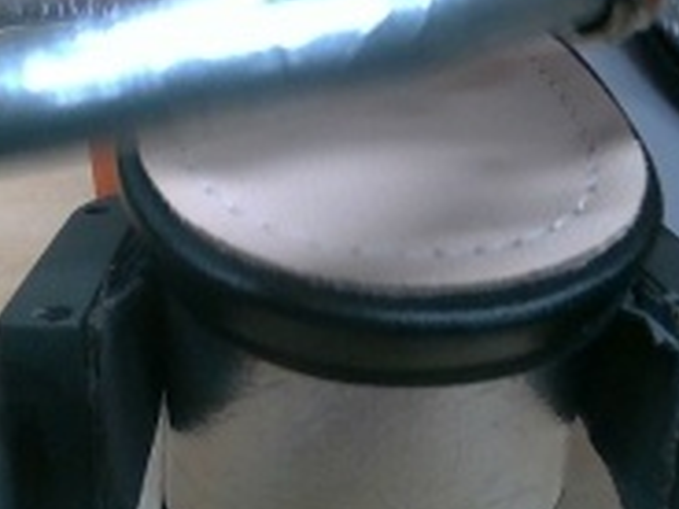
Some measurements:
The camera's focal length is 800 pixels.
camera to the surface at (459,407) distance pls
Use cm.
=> That's 8.2 cm.
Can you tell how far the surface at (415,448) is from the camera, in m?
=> Somewhere near 0.084 m.
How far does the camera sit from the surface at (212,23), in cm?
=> Roughly 8.7 cm from the viewpoint.
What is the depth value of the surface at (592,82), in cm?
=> The camera is 10.1 cm from the surface at (592,82).
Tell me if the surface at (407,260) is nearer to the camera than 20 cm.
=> yes
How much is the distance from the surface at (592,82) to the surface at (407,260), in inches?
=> About 1.6 in apart.
